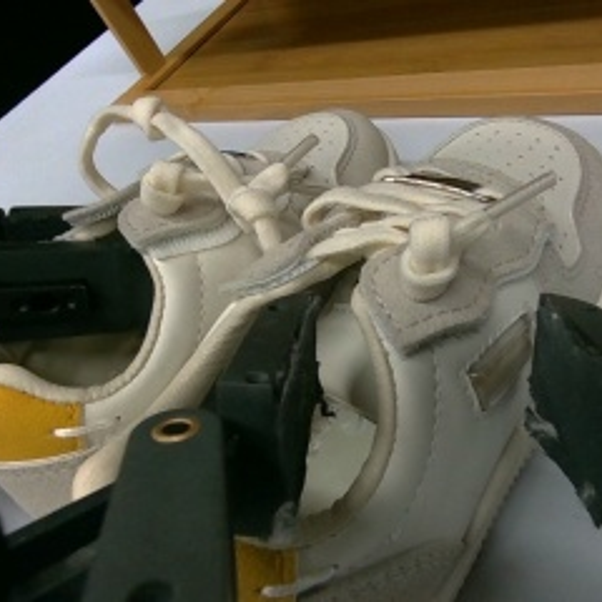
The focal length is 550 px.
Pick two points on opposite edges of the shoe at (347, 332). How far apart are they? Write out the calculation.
Real size ≈ 6.1 cm
Edge pixels: (243, 274), (528, 433)
Size in pixels = √((528 − 243)² + (433 − 274)²) = 326 px
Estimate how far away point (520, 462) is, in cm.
11.1
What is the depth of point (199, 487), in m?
0.057
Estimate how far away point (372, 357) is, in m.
0.087
